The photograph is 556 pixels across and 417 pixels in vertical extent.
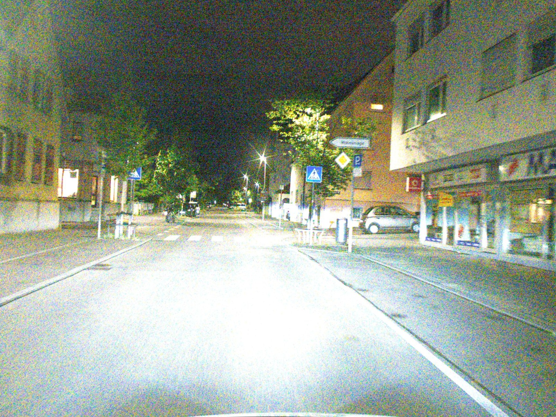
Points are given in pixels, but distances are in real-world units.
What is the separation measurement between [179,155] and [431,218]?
26702mm

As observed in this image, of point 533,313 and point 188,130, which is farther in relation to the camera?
point 188,130

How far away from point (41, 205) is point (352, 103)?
74.8ft

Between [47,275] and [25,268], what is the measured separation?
1.14 metres

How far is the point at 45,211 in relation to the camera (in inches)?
967

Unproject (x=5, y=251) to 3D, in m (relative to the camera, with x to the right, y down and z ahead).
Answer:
(-7.25, 1.09, 14.82)

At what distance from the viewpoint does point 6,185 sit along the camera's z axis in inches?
789

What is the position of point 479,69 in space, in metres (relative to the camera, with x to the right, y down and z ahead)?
(5.88, -3.87, 16.44)

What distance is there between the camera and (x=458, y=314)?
837cm

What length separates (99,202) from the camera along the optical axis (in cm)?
3899

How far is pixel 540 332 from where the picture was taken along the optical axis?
7260mm

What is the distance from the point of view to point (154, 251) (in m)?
17.9

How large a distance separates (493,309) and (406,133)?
1449 centimetres

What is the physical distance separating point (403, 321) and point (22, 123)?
726 inches

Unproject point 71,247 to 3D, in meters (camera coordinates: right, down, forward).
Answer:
(-6.38, 1.14, 17.25)

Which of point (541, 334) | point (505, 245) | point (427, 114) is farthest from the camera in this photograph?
point (427, 114)

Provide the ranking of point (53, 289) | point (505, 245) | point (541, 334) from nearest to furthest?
1. point (541, 334)
2. point (53, 289)
3. point (505, 245)

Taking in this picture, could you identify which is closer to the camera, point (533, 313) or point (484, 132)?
point (533, 313)

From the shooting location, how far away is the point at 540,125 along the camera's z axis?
13.2 m

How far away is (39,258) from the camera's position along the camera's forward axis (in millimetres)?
13916

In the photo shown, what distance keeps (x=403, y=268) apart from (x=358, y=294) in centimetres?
484

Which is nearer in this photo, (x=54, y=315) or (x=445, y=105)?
(x=54, y=315)

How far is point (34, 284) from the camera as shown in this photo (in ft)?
32.6
